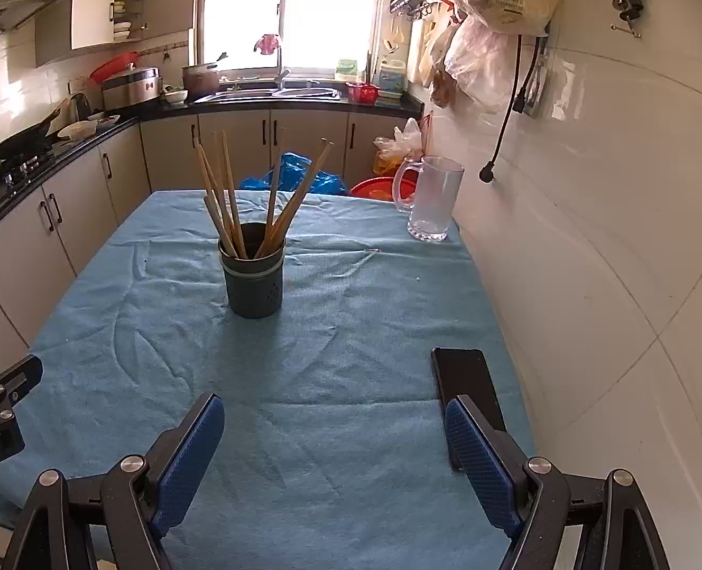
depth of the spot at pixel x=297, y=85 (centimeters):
164.7
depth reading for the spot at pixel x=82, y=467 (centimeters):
21.1
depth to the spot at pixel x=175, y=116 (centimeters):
129.8
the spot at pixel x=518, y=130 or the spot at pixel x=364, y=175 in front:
spot at pixel x=518, y=130
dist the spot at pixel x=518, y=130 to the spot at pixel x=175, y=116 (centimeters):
151.3
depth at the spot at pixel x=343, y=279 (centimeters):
49.2
